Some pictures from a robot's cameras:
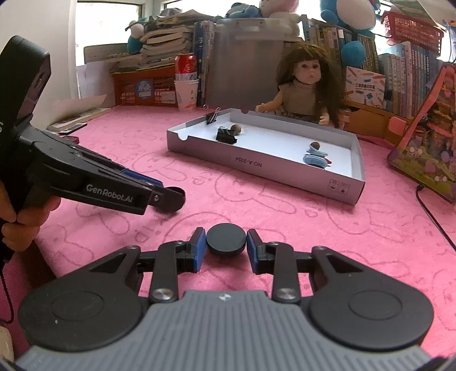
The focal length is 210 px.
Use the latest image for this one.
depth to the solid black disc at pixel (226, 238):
16 centimetres
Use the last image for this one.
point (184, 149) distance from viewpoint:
33 centimetres
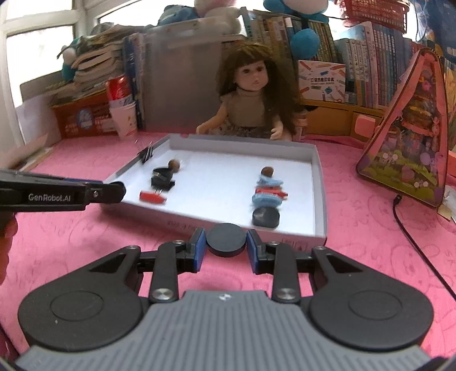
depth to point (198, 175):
35 centimetres
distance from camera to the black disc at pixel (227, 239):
13 centimetres
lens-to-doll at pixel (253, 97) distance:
41 centimetres
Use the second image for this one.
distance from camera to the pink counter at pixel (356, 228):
23 centimetres
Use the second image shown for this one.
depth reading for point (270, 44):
45 centimetres
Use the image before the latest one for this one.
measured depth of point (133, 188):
13 centimetres
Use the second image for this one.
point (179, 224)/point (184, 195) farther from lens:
Point (184, 195)
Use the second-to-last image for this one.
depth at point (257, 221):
21 centimetres
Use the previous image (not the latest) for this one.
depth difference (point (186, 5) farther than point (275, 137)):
30 centimetres
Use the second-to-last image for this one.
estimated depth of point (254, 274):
15 centimetres
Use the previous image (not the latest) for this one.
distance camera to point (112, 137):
42 centimetres
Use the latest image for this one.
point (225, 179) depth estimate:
34 centimetres
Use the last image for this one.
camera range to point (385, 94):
40 centimetres
